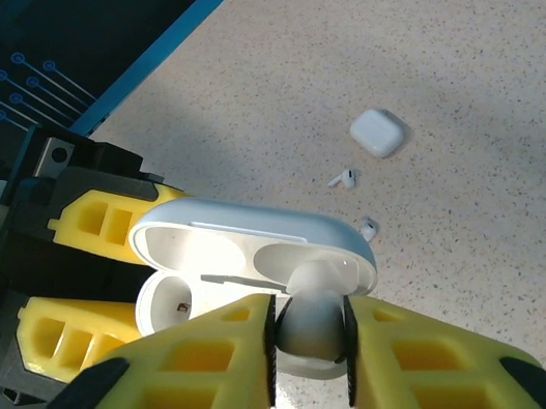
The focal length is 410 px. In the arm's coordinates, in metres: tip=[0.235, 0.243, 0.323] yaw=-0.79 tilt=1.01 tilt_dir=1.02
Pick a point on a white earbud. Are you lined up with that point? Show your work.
White earbud: at (312, 331)
Spot straight below the gripper: (311, 315)
Gap right in the image ≈ 0.004 m
Gap up in the image ≈ -0.005 m
Image right, in the arm's axes = (cos(yaw), sin(yaw)) = (cos(-0.79), sin(-0.79)) = (0.704, -0.710)
Image up, in the arm's axes = (-sin(yaw), cos(yaw)) = (0.710, 0.704)
Move = gap right × image right + gap up × image up = 0.004 × (0.704, -0.710) + (-0.005) × (0.710, 0.704) = (-0.001, -0.006) m
New position = tip + move = (0.235, 0.243) + (-0.001, -0.006) = (0.234, 0.237) m
Distance to move = √((-0.001)² + (-0.006)²) = 0.006 m
Lined up (within 0.02 m)? 0.006 < 0.02, so yes
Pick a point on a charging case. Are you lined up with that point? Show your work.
Charging case: at (231, 249)
Spot straight below the gripper: (311, 315)
Gap right in the image ≈ -0.016 m
Gap up in the image ≈ 0.014 m
Image right, in the arm's axes = (cos(yaw), sin(yaw)) = (cos(-0.79), sin(-0.79)) = (0.704, -0.710)
Image up, in the arm's axes = (-sin(yaw), cos(yaw)) = (0.710, 0.704)
Move = gap right × image right + gap up × image up = -0.016 × (0.704, -0.710) + 0.014 × (0.710, 0.704) = (-0.001, 0.021) m
New position = tip + move = (0.235, 0.243) + (-0.001, 0.021) = (0.234, 0.264) m
Distance to move = √((-0.001)² + 0.021²) = 0.021 m
Lined up (within 0.02 m)? 0.021 ≥ 0.02, so no
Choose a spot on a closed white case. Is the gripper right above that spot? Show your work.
Closed white case: at (378, 133)
Spot straight below the gripper: (311, 315)
Gap right in the image ≈ -0.024 m (measured parallel to the ground, though from here the point appears right of the landing spot)
Gap up in the image ≈ 0.235 m
Image right, in the arm's axes = (cos(yaw), sin(yaw)) = (cos(-0.79), sin(-0.79)) = (0.704, -0.710)
Image up, in the arm's axes = (-sin(yaw), cos(yaw)) = (0.710, 0.704)
Move = gap right × image right + gap up × image up = -0.024 × (0.704, -0.710) + 0.235 × (0.710, 0.704) = (0.150, 0.182) m
New position = tip + move = (0.235, 0.243) + (0.150, 0.182) = (0.385, 0.425) m
Distance to move = √(0.150² + 0.182²) = 0.236 m
Lined up (within 0.02 m)? 0.236 ≥ 0.02, so no
